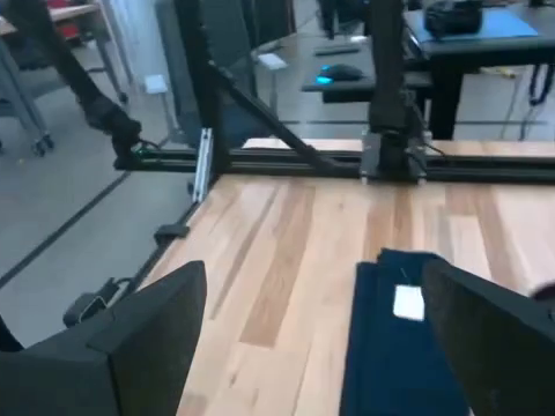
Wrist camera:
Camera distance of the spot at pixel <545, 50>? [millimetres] 930
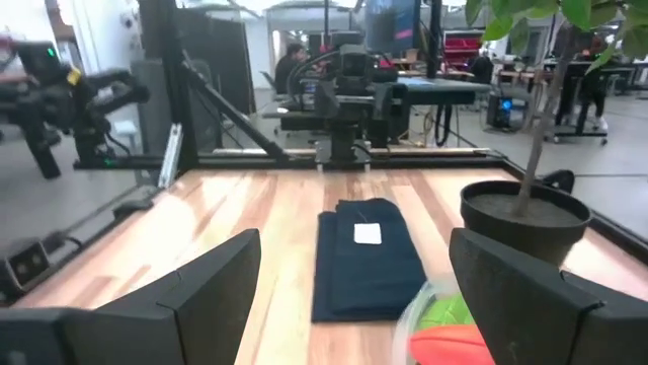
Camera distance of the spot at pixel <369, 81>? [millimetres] 574
